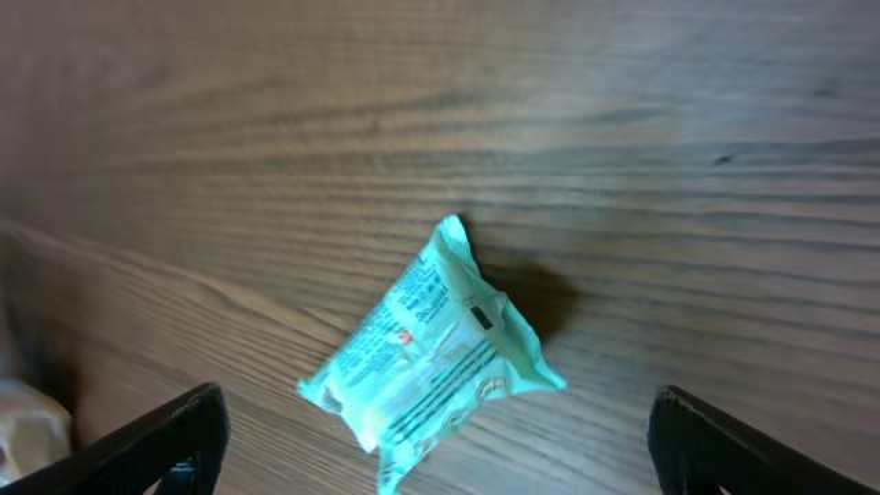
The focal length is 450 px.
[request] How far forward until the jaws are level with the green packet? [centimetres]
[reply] 6.8
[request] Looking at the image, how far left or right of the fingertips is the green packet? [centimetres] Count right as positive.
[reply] +0.2
